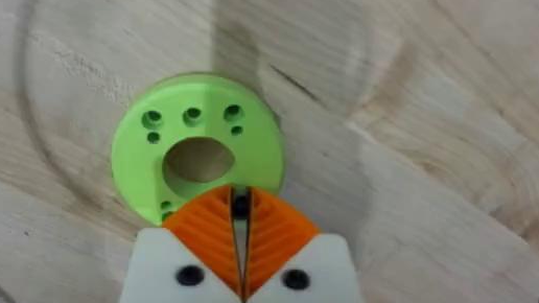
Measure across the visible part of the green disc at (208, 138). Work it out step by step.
True span ≈ 8.3 cm
Endpoints: (112, 165), (274, 121)
Apparent span = sqrt((274 - 112)^2 + (165 - 121)^2) = 168 px
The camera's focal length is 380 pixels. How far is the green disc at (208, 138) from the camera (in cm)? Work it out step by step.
Depth = focal length * true span / apparent span = 380 * 8.3 / 168 = 18.8 cm
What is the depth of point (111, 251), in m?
0.244
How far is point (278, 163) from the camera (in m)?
0.193
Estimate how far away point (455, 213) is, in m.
0.238
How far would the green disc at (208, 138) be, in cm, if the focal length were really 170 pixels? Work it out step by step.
Depth = focal length * true span / apparent span = 170 * 8.3 / 168 = 8.4 cm
